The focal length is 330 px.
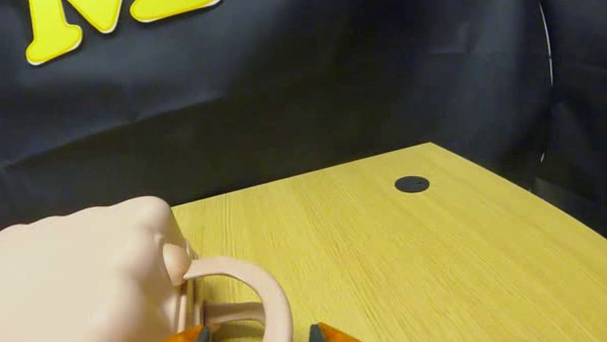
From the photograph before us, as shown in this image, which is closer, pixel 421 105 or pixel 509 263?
pixel 509 263

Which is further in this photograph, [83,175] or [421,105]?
[421,105]

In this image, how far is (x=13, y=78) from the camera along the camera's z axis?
1.099 ft

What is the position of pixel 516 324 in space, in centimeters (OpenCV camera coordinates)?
(17.3, 12.8, 18.2)

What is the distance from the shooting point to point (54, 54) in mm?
348

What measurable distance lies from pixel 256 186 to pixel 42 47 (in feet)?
1.461

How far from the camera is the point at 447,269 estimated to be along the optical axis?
0.265 meters

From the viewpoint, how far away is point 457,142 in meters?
0.595

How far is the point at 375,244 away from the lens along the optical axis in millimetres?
322

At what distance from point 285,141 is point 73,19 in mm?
411

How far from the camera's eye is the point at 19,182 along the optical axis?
0.393m

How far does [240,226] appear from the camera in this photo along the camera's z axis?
402 mm

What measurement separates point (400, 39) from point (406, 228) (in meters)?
0.359

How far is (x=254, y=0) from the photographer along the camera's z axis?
1.341ft

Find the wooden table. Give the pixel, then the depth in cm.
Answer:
(481, 282), 23.9 cm

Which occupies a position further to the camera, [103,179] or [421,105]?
[421,105]

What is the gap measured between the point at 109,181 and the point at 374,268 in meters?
0.421

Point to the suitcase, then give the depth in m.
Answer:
[56,323], 0.103 m

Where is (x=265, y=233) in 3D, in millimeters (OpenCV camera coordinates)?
(-45, 86, 380)
